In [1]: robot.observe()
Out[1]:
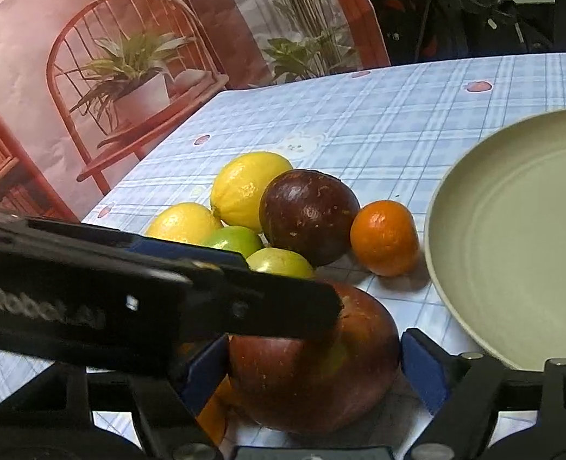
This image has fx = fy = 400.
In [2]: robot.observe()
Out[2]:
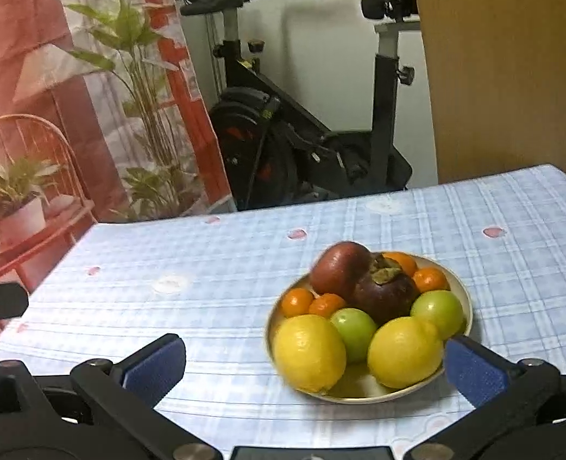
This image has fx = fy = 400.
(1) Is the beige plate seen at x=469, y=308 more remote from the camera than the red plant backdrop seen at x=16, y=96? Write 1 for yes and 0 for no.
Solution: 0
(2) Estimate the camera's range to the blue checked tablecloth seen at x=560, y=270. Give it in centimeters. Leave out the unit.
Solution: 37
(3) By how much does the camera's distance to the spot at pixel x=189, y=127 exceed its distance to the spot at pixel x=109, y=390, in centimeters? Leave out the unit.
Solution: 125
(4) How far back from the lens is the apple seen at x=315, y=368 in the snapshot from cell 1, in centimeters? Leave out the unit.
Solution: 12
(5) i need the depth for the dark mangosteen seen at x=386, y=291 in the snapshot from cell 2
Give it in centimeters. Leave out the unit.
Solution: 35
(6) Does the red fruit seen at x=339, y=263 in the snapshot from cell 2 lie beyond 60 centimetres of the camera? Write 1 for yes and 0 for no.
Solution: 0
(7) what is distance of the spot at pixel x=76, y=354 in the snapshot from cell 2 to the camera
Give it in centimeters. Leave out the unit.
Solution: 46
